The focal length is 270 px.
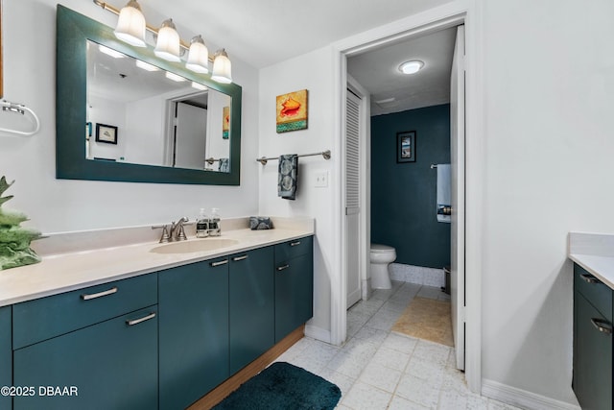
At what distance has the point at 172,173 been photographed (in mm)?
1712

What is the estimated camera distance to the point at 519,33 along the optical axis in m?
1.39

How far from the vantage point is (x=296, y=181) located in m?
2.07

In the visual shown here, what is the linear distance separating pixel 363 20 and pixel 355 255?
2.00 meters

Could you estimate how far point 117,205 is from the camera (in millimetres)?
1469

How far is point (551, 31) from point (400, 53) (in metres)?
0.99

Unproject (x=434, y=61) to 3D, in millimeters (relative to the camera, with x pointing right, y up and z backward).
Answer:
(1062, 1194, -2270)

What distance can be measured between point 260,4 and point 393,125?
8.01 feet

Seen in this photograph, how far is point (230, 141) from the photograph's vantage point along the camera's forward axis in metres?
2.08

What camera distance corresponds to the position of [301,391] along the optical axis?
4.91ft

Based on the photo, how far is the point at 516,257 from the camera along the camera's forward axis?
141 centimetres

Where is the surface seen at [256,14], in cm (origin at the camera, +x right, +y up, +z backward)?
(-30, 114, -164)

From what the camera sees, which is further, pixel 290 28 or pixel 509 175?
pixel 290 28

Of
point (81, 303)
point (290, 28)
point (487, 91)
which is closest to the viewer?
point (81, 303)

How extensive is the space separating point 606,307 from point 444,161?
98.5 inches

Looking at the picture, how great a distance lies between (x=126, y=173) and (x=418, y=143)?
3.08m

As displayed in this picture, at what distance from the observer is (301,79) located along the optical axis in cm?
212

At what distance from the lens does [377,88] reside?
2822mm

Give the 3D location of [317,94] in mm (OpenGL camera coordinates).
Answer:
(76, 834, -2053)

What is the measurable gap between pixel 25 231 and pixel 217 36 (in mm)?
1572

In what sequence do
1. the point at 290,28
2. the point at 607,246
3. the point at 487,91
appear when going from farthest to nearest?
the point at 290,28 > the point at 487,91 > the point at 607,246

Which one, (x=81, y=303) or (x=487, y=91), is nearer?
(x=81, y=303)

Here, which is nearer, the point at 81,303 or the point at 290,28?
the point at 81,303
